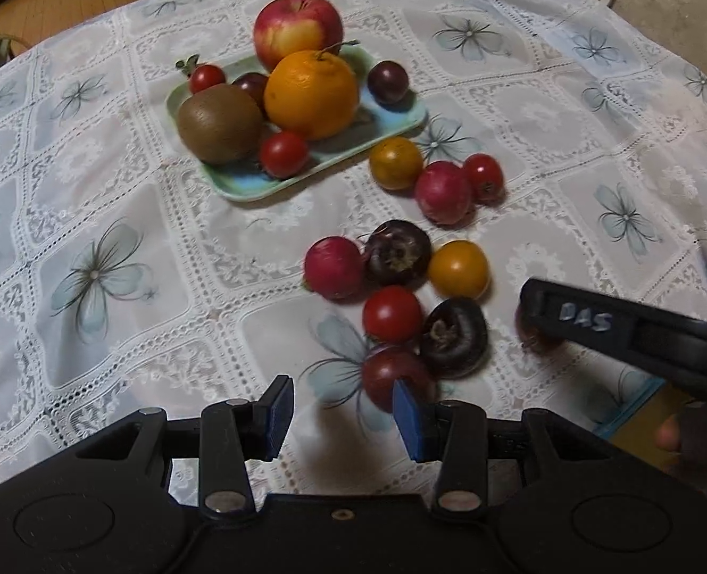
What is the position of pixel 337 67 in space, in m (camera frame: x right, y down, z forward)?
(-0.010, -0.148, 0.239)

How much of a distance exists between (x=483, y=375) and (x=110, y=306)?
0.23 meters

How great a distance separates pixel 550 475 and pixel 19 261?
34.3 cm

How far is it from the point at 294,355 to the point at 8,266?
0.25m

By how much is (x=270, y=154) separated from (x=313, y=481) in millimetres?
199

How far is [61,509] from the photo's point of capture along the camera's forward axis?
45 mm

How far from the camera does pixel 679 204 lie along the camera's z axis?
0.987 ft

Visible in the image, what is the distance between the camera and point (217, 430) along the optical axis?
8.4 cm

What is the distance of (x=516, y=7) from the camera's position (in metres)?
0.45

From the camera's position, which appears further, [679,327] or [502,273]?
[502,273]

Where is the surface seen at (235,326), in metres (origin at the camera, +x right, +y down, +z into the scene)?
(-0.065, 0.022, 0.210)

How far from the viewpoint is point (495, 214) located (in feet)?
0.89

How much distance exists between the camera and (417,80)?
1.082ft

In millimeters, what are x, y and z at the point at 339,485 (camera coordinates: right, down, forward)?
(-6, 97, 177)

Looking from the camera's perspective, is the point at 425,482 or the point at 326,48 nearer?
the point at 425,482

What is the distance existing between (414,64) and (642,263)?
0.910 feet

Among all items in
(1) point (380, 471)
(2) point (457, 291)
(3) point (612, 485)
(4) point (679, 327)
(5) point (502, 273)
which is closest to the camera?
(3) point (612, 485)

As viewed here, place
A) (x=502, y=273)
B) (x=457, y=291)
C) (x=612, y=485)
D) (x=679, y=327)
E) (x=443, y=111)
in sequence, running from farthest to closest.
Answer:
(x=443, y=111) > (x=502, y=273) > (x=457, y=291) > (x=679, y=327) > (x=612, y=485)

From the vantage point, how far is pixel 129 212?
9.30 inches

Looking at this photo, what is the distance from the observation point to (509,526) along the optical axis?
0.168 ft

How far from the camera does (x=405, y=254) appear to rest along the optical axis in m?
0.23

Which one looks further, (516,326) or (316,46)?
(316,46)

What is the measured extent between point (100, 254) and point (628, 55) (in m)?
0.67
